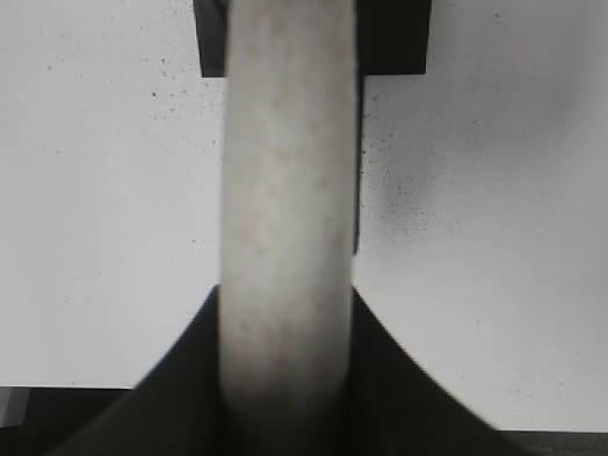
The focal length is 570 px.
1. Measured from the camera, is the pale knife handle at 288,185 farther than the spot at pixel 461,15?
no
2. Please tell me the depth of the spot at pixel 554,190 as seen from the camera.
about 8.8in
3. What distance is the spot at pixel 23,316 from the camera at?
about 10.4in
